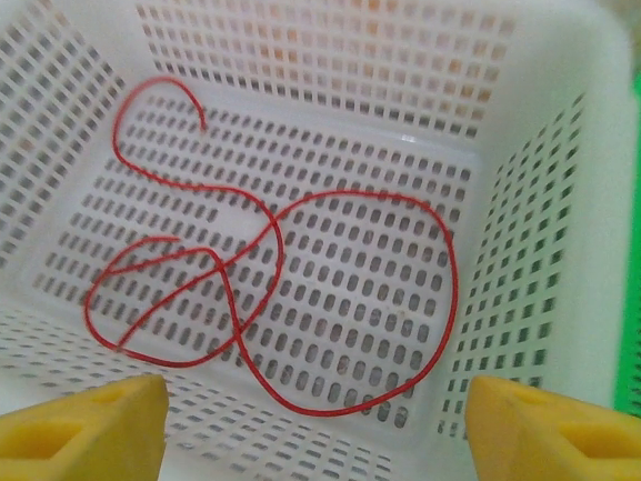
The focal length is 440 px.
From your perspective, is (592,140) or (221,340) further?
(221,340)

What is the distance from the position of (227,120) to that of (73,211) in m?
0.127

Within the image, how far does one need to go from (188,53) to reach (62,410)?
0.989 ft

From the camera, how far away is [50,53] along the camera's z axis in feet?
0.912

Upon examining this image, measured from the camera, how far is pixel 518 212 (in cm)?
21.9

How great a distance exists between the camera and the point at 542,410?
0.243 ft

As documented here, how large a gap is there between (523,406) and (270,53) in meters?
0.277

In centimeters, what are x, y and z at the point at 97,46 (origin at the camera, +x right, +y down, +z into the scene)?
(-15.9, -13.9, 30.3)

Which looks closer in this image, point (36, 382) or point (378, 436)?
point (36, 382)

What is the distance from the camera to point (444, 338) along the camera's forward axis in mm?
240

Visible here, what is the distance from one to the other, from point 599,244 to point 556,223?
25 millimetres

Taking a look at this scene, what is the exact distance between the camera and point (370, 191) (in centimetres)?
28.5

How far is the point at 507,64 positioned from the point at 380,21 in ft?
0.249

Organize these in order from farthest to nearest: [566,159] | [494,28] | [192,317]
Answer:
[192,317] > [494,28] > [566,159]

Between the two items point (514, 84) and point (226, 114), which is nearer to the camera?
point (514, 84)

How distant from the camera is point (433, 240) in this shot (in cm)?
27.1

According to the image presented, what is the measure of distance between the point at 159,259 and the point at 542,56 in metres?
0.250

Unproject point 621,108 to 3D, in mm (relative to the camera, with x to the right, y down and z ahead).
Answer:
(126, -56, 181)

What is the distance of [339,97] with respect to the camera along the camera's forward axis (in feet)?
0.992

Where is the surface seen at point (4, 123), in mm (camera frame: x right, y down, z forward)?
(-195, -72, 263)

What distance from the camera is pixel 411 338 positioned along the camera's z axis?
0.815 feet

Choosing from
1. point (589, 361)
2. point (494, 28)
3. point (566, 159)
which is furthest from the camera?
point (494, 28)

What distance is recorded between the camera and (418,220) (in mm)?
277
